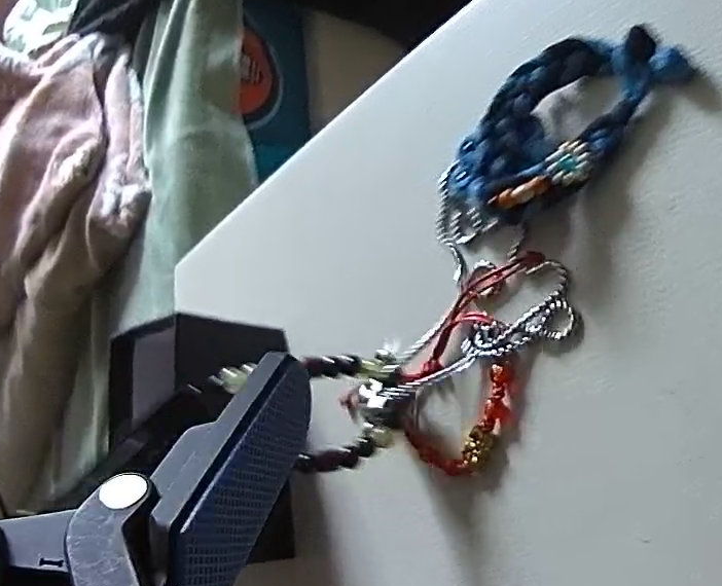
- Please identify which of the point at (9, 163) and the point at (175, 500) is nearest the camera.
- The point at (175, 500)
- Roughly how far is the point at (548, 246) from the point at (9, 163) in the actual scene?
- 22.5 inches
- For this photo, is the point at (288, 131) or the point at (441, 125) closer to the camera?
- The point at (441, 125)
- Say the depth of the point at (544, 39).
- 7.9 inches
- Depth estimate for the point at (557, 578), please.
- 6.9 inches
